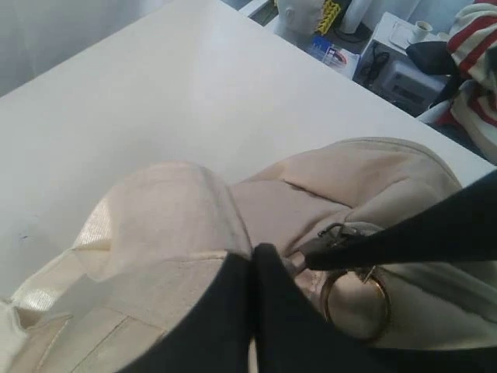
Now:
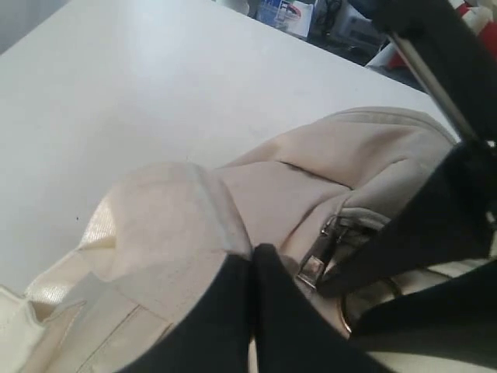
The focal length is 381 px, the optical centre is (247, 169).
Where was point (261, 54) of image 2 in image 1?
[318, 93]
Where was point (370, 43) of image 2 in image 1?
[412, 101]
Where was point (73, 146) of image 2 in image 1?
[124, 154]
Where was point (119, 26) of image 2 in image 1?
[184, 45]
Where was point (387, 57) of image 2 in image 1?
[435, 116]
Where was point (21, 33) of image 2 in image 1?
[89, 38]
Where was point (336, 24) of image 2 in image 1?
[380, 77]
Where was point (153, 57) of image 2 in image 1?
[212, 80]
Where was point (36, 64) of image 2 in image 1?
[100, 69]
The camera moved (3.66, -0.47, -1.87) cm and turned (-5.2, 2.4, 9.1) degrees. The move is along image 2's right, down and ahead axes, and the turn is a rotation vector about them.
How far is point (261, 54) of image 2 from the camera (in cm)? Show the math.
Match in image 1: (318, 93)
Lens distortion: small
With the camera's turn undone = (318, 93) rotated by (5.2, -2.4, -9.1) degrees = (287, 48)
Parallax in x = 287 − 261 = 26 px
Pixels from centre = 287 − 247 = 40 px
Depth = (focal length × move right − pixels from centre × move ahead) ÷ parallax = (381 × 3.66 − 40 × (-1.87)) ÷ 26 = (1394.46 − (-74.8)) ÷ 26 = 1469.26 ÷ 26 = 56.5 cm
